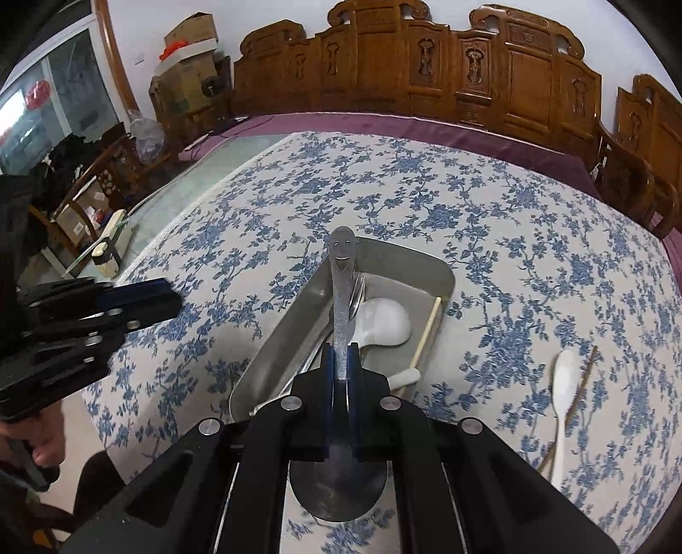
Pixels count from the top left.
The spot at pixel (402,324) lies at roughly 0.238 m from the camera.
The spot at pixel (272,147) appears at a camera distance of 0.614 m.
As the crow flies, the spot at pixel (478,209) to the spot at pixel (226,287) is 0.380 m.
